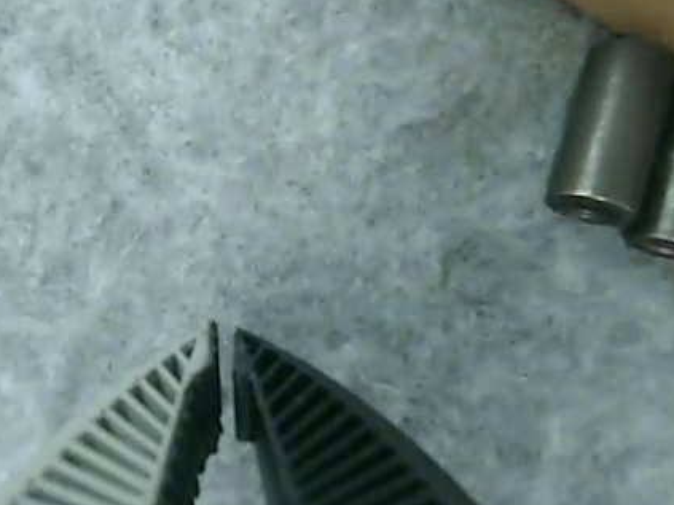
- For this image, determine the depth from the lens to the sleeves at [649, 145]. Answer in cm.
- Roughly 14.6 centimetres
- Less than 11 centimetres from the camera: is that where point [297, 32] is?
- No
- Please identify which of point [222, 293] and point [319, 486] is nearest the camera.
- Point [319, 486]
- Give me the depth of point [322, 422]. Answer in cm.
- Roughly 10.6 centimetres
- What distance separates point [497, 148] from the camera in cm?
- Roughly 15.5 centimetres
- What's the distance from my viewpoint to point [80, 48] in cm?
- Roughly 14.3 centimetres
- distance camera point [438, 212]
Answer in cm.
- Roughly 15.2 centimetres
